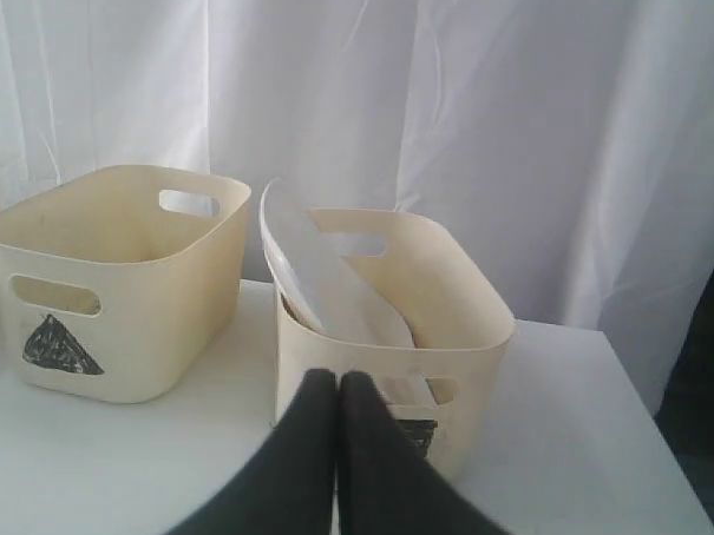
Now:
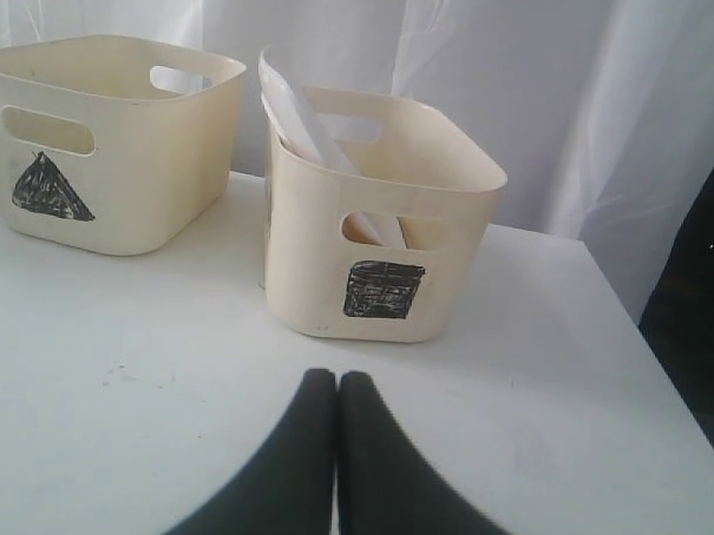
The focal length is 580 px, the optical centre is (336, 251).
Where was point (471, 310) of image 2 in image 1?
[491, 436]
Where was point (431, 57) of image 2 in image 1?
[433, 159]
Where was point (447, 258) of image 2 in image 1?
[460, 410]
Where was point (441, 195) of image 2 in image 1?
[448, 355]
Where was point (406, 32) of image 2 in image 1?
[406, 138]
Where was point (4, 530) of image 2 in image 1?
out of view
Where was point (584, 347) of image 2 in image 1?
[613, 475]
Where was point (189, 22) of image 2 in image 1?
[194, 141]
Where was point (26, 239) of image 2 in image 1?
[39, 389]
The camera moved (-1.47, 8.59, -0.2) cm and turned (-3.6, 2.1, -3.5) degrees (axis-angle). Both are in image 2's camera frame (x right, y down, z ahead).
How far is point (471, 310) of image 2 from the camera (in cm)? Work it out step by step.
Match in image 1: (491, 436)
Lens distortion: small
Without the rotation = (491, 436) rotated by (3.6, -2.1, 3.5) degrees = (456, 403)
Parallax in y = 403 - 310 = 93 px
Pixels from centre = 403 - 251 = 152 px
Depth = (focal length * move down - pixels from centre * move ahead) / parallax = (580 * 8.59 - 152 * (-0.2)) / 93 = (4982.2 - (-30.4)) / 93 = 5012.6 / 93 = 53.9 cm
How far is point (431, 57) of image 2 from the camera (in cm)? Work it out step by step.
Match in image 1: (433, 159)
Lens distortion: small
Without the rotation = (433, 159) rotated by (3.6, -2.1, 3.5) degrees = (419, 127)
Parallax in y = 127 - 57 = 70 px
Pixels from centre = 127 - 251 = -124 px
Depth = (focal length * move down - pixels from centre * move ahead) / parallax = (580 * 8.59 - (-124) * (-0.2)) / 70 = (4982.2 - 24.8) / 70 = 4957.4 / 70 = 70.8 cm
